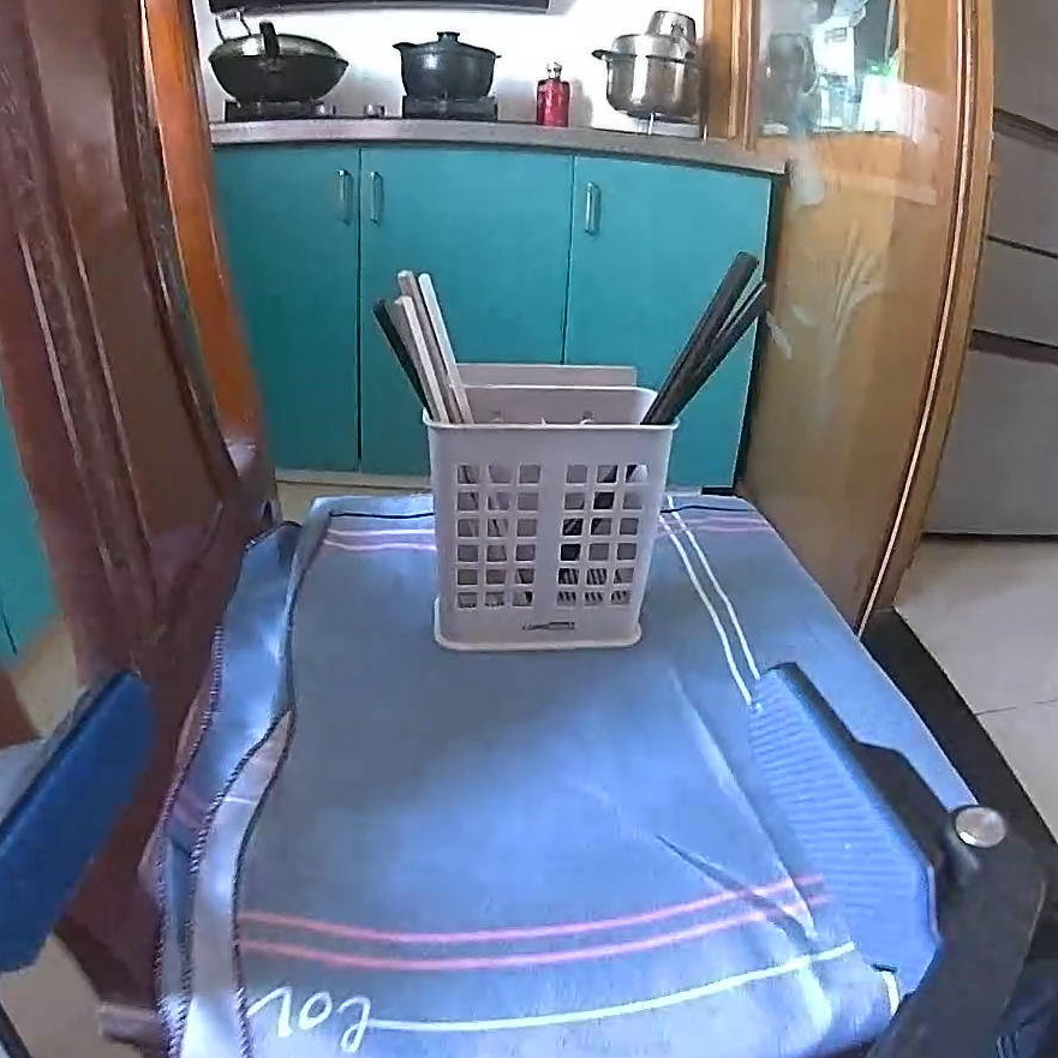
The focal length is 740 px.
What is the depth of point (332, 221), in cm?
142.2
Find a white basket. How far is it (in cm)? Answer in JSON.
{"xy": [548, 496], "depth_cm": 42.5}
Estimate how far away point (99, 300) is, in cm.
29.6
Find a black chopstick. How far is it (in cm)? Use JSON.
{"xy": [407, 360], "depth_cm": 38.8}
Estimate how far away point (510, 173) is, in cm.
137.2
